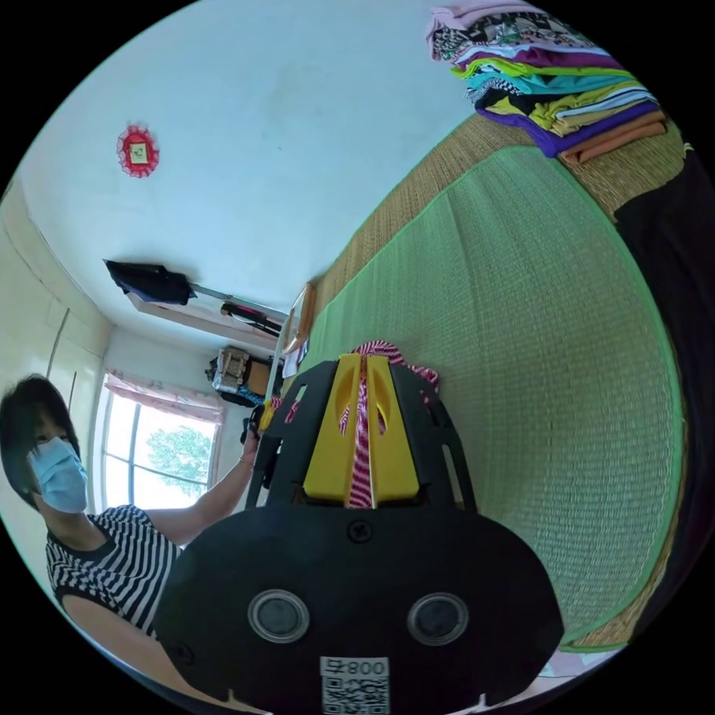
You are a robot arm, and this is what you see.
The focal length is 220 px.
Operator: 30 cm — is point (x=192, y=212) closer than that to the camera? Return a boolean.
Robot: false
Operator: Give me the range from the camera to point (x=183, y=348).
Robot: It's roughly 303.6 cm from the lens.
Operator: From the camera's point of view, which is nearer: point (x=484, y=473) or point (x=408, y=214)?
Robot: Looks like point (x=484, y=473).
Operator: How far does point (x=484, y=473) sit from point (x=175, y=462)?
Robot: roughly 460.0 cm
Operator: Which one is less deep in the scene, point (x=175, y=462) or point (x=219, y=266)?
Robot: The nearer one is point (x=219, y=266).
Operator: How much distance lies between point (x=183, y=348) and point (x=396, y=165), point to point?
Robot: About 395.4 cm apart.
